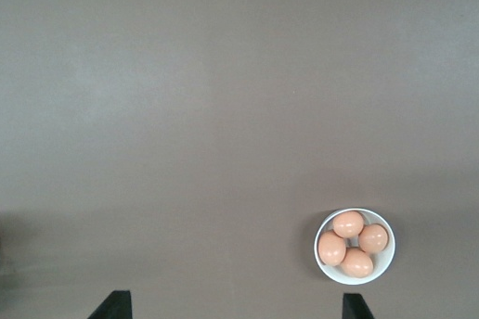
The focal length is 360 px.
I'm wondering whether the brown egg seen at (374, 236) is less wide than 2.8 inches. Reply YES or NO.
YES
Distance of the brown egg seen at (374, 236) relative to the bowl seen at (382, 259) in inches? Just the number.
1.7
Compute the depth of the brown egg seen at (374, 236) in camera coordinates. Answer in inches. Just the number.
20.8
